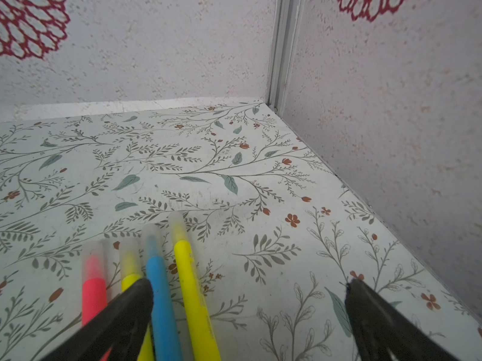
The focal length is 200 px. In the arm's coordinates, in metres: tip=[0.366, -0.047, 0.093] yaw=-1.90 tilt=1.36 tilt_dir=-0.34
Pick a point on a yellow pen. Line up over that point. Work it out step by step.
Yellow pen: at (205, 349)
Where the gripper would land: (243, 344)
Offset right in the image ≈ -0.026 m
Offset up in the image ≈ -0.006 m
Image right, in the arm's axes = (cos(yaw), sin(yaw)) = (cos(-1.90), sin(-1.90)) = (-0.323, -0.946)
Image up, in the arm's axes = (-sin(yaw), cos(yaw)) = (0.946, -0.323)
Move = offset right × image right + offset up × image up = -0.026 × (-0.323, -0.946) + (-0.006) × (0.946, -0.323) = (0.003, 0.027) m
Target = tip + move = (0.366, -0.047) + (0.003, 0.027) = (0.369, -0.020) m
Length of the move = √(0.003² + 0.027²) = 0.027 m
Already lined up (within 0.02 m)? 0.027 ≥ 0.02, so no
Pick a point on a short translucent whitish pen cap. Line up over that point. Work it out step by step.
Short translucent whitish pen cap: at (153, 239)
Where the gripper would land: (243, 344)
Offset right in the image ≈ -0.092 m
Offset up in the image ≈ 0.077 m
Image right, in the arm's axes = (cos(yaw), sin(yaw)) = (cos(-1.90), sin(-1.90)) = (-0.323, -0.946)
Image up, in the arm's axes = (-sin(yaw), cos(yaw)) = (0.946, -0.323)
Move = offset right × image right + offset up × image up = -0.092 × (-0.323, -0.946) + 0.077 × (0.946, -0.323) = (0.103, 0.062) m
Target = tip + move = (0.366, -0.047) + (0.103, 0.062) = (0.469, 0.015) m
Length of the move = √(0.103² + 0.062²) = 0.120 m
Already lined up (within 0.02 m)? 0.120 ≥ 0.02, so no
